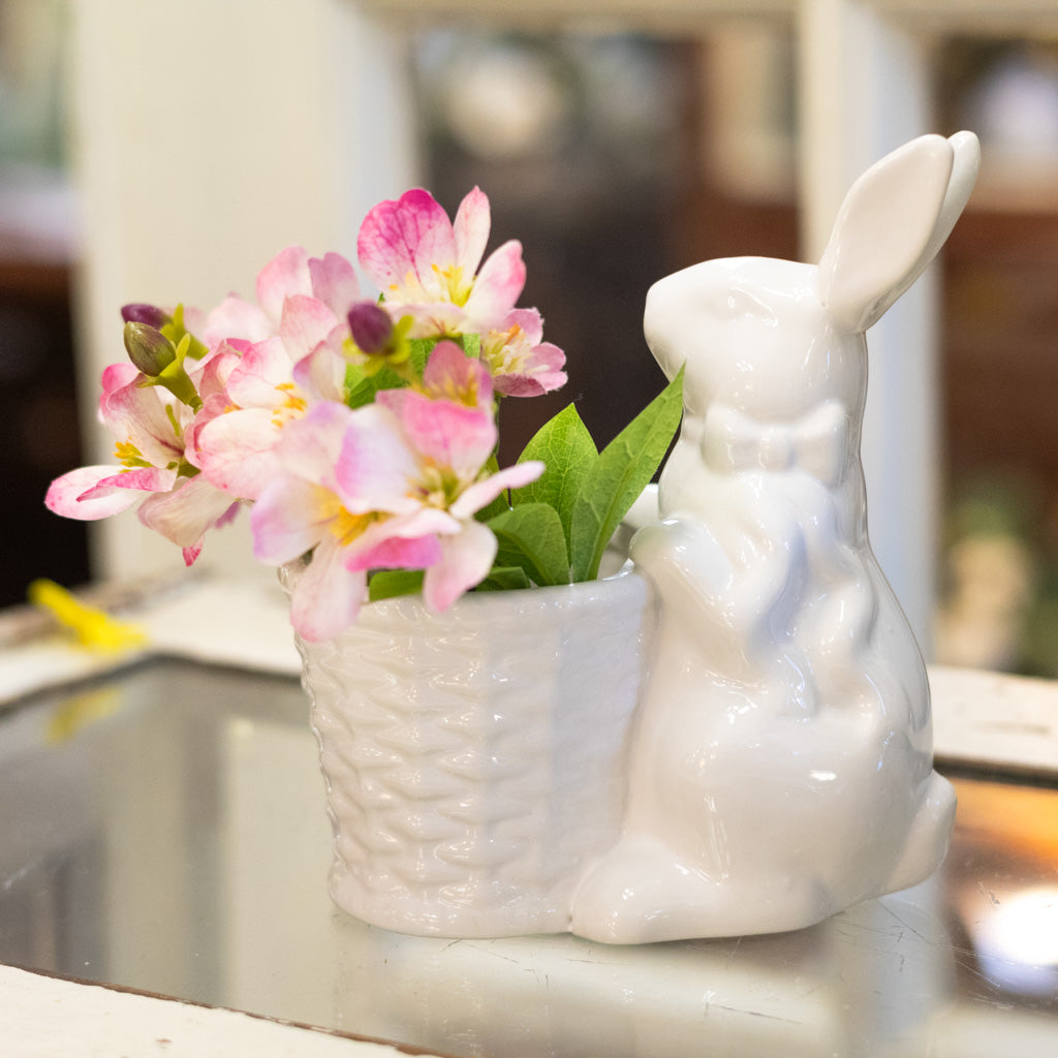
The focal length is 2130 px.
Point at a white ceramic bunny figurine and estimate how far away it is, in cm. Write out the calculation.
Position in the image: (782, 596)
Edges: (738, 932), (877, 164)
Size in the image = sqrt((877 - 738)^2 + (932 - 164)^2) = 780 px
Real size: about 18.8 cm
Depth = focal length * real size / size in the image = 2130 * 18.8 / 780 = 51.3 cm
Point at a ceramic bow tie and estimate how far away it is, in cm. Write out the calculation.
Position in the image: (779, 442)
Edges: (703, 439), (847, 444)
Size in the image = sqrt((847 - 703)^2 + (444 - 439)^2) = 144 px
Real size: about 3.5 cm
Depth = focal length * real size / size in the image = 2130 * 3.5 / 144 = 51.8 cm
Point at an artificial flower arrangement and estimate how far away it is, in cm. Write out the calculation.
Position in the image: (368, 427)
Edges: (103, 410), (670, 437)
Size in the image = sqrt((670 - 103)^2 + (437 - 410)^2) = 568 px
Real size: about 13.0 cm
Depth = focal length * real size / size in the image = 2130 * 13.0 / 568 = 48.8 cm
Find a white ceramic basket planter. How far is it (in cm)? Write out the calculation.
Position in the image: (476, 754)
Edges: (378, 923), (574, 586)
Size in the image = sqrt((574 - 378)^2 + (923 - 586)^2) = 390 px
Real size: about 9.4 cm
Depth = focal length * real size / size in the image = 2130 * 9.4 / 390 = 51.3 cm
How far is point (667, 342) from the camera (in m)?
0.528
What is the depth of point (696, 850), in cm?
51.6
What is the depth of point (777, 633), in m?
0.511
